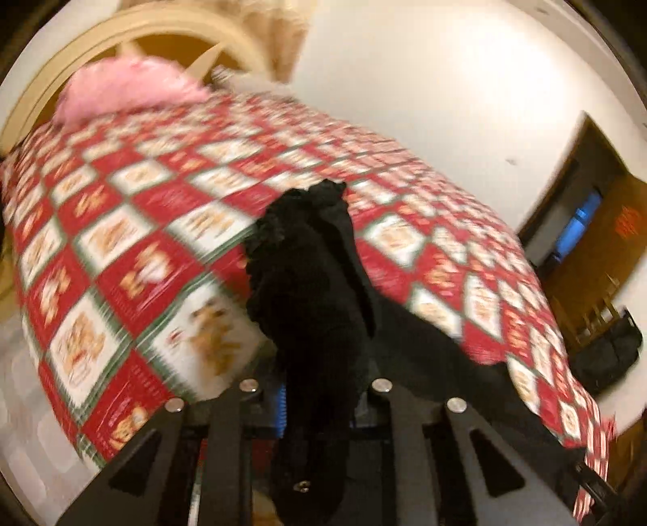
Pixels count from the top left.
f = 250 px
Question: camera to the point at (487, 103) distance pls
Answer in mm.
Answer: 1307 millimeters

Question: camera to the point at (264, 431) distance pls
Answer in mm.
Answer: 64 millimeters

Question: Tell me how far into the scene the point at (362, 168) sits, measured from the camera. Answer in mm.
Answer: 600 millimeters

